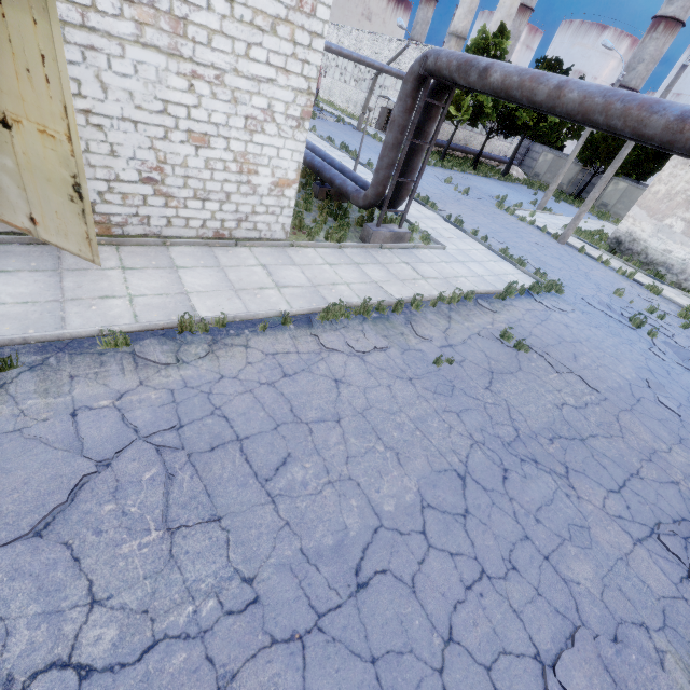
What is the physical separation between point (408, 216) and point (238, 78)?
10.1 metres

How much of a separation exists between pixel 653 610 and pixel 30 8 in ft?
36.7

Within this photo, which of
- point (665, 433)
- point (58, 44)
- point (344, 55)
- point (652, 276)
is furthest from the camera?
point (344, 55)

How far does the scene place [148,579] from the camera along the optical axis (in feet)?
11.3

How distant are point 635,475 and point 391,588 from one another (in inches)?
225

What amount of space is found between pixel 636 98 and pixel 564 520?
699 cm

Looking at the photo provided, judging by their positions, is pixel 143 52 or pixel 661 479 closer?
pixel 143 52

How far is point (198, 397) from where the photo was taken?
5242 mm

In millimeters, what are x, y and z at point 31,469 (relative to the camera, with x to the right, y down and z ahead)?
(-3512, 1397, 3869)

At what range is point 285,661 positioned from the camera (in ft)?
10.7

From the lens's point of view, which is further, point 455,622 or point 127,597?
point 455,622

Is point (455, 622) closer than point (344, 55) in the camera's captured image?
Yes

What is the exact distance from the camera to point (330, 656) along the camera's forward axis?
3.39 metres

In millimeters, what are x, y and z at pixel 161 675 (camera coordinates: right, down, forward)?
(-1588, 2855, 2980)

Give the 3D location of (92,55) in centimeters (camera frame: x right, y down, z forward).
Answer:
(-439, -502, 599)

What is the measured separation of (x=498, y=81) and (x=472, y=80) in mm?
763

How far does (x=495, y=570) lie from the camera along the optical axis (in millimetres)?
4484

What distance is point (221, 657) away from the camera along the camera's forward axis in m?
3.17

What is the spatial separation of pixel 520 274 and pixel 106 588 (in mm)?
15146

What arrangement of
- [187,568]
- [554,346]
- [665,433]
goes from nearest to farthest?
[187,568], [665,433], [554,346]

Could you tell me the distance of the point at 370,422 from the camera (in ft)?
19.1

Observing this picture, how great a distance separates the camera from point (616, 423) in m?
7.83

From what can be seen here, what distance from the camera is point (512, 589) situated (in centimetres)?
437
